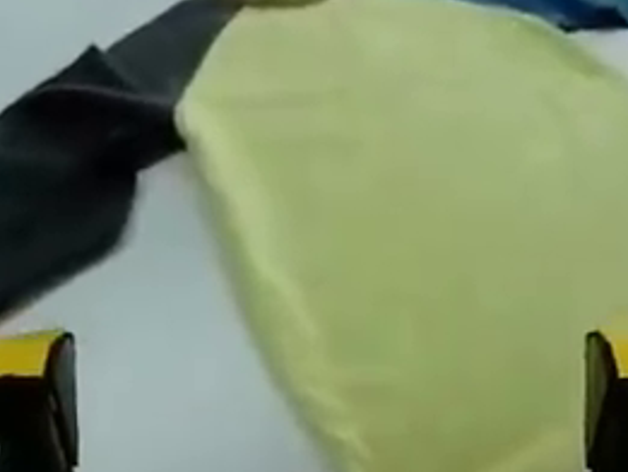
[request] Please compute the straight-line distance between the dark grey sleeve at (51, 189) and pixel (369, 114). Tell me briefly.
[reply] Roughly 7.6 in in a straight line.
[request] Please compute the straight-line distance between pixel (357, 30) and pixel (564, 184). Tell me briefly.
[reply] Roughly 7.7 in in a straight line.
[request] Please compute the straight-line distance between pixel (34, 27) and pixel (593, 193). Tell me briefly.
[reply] Roughly 17.4 in in a straight line.
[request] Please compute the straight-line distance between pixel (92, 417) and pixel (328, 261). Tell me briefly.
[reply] Roughly 5.0 in in a straight line.
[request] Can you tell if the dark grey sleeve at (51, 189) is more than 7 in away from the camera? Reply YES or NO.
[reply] YES
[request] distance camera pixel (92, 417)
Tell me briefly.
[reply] Estimated at 7.4 in.
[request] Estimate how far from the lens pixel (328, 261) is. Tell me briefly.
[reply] About 9.4 in.
